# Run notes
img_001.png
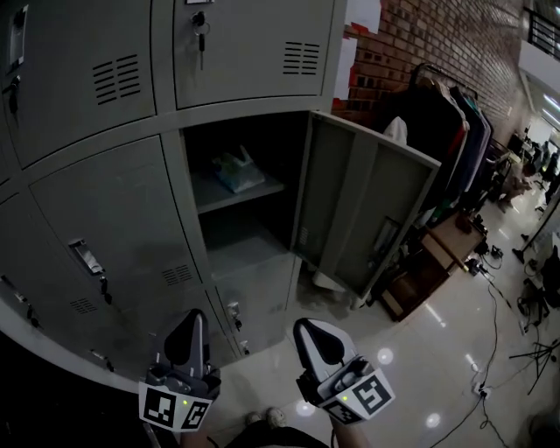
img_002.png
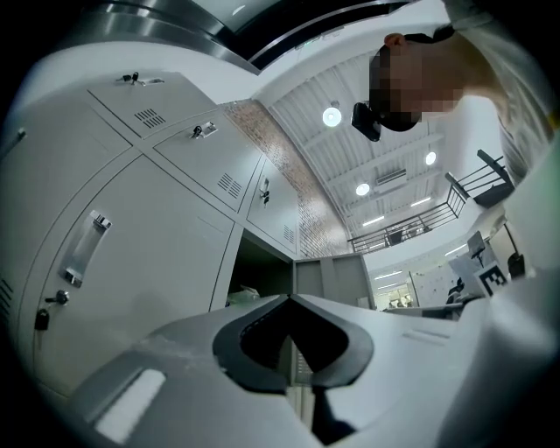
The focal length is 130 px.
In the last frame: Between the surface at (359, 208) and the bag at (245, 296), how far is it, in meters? 5.74 m.
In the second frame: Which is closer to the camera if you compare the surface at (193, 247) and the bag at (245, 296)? The surface at (193, 247).
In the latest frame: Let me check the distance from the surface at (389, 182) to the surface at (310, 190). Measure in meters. 3.67 m.
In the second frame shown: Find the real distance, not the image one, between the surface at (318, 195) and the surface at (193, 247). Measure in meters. 3.31 m.
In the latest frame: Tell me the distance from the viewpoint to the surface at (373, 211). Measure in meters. 5.04 m.
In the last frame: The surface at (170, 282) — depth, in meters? 0.16 m.
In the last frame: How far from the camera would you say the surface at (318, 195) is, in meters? 3.24 m.
